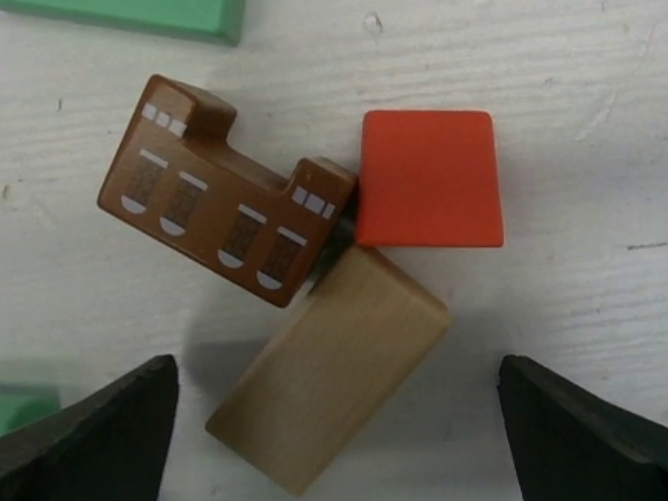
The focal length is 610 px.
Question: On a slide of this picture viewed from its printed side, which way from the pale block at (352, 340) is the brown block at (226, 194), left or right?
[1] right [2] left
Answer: [2]

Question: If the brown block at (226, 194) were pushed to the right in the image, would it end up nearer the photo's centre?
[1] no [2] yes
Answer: [2]

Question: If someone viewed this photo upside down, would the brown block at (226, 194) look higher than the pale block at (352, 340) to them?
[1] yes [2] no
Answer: [2]

